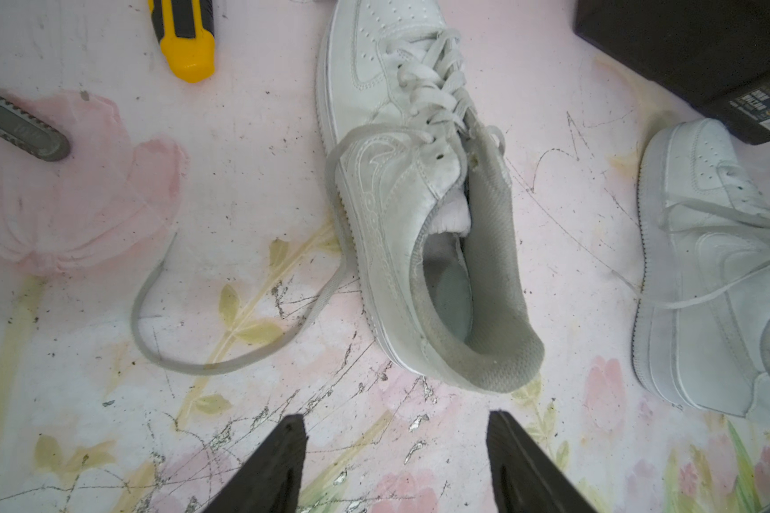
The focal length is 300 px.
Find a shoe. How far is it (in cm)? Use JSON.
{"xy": [736, 281], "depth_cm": 24.6}
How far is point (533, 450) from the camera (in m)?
0.075
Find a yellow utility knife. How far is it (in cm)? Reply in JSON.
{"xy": [183, 25], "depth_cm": 19.3}
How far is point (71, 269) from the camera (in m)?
0.178
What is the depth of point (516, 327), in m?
0.156
